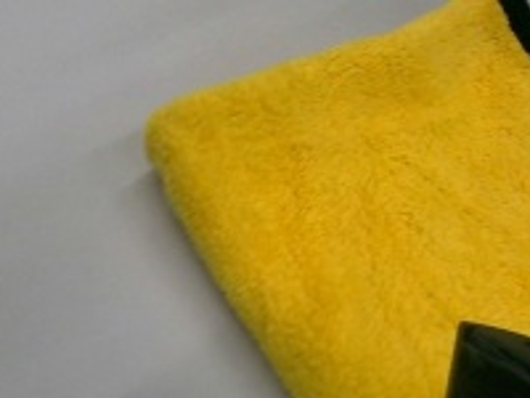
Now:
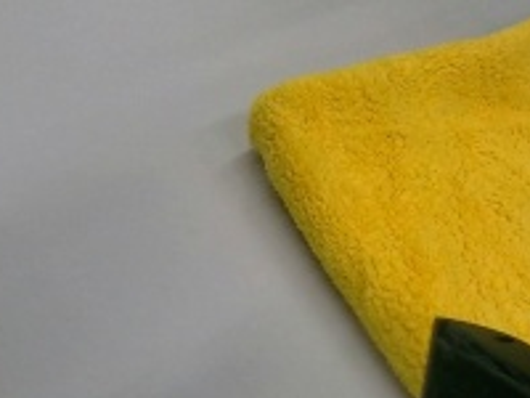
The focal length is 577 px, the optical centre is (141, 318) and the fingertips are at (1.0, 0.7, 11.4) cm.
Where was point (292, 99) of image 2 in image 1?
[187, 118]
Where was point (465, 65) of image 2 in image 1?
[370, 63]
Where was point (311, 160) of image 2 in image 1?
[208, 185]
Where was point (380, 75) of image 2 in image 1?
[280, 83]
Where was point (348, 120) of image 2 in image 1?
[248, 136]
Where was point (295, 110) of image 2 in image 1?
[190, 129]
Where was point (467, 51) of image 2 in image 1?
[371, 49]
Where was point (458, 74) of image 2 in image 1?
[364, 74]
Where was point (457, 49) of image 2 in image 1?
[360, 47]
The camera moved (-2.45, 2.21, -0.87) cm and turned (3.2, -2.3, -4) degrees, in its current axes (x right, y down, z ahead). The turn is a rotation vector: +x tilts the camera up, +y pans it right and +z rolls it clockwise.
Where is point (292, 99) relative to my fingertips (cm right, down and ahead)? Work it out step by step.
In image 1: (187, 118)
Lens distortion: small
Corrected for the turn = (187, 118) rotated by (-3.2, 2.3, 4) degrees = (222, 157)
Shift in x = 222 − 292 = -70 px
Pixels from centre = 222 − 141 = 81 px
Depth = (focal length × move right − pixels from centre × move ahead) ÷ shift = (577 × (-2.45) − 81 × (-0.87)) ÷ (-70) = (-1413.65 − (-70.47)) ÷ (-70) = -1343.18 ÷ (-70) = 19.2 cm
Right of the camera = (x − centre x) × depth ÷ focal length = (292 − 141) × 19.2 ÷ 577 = 5.0 cm
Down from the camera = (y − centre y) × depth ÷ focal length = (99 − 318) × 19.2 ÷ 577 = -7.3 cm
From the fingertips = (right, down, depth) − fingertips = (5.0, -7.3, 19.2) − (1.0, 0.7, 11.4) = (4.0, -8.0, 7.8) cm
Between the fingers? no
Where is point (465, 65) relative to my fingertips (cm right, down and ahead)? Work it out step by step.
In image 1: (370, 63)
Lens distortion: small
Corrected for the turn = (370, 63) rotated by (-3.2, 2.3, 4) degrees = (408, 114)
Shift in x = 408 − 465 = -57 px
Pixels from centre = 408 − 141 = 267 px
Depth = (focal length × move right − pixels from centre × move ahead) ÷ shift = (577 × (-2.45) − 267 × (-0.87)) ÷ (-57) = (-1413.65 − (-232.29)) ÷ (-57) = -1181.36 ÷ (-57) = 20.7 cm
Right of the camera = (x − centre x) × depth ÷ focal length = (465 − 141) × 20.7 ÷ 577 = 11.6 cm
Down from the camera = (y − centre y) × depth ÷ focal length = (65 − 318) × 20.7 ÷ 577 = -9.1 cm
From the fingertips = (right, down, depth) − fingertips = (11.6, -9.1, 20.7) − (1.0, 0.7, 11.4) = (10.6, -9.8, 9.3) cm
Between the fingers? no
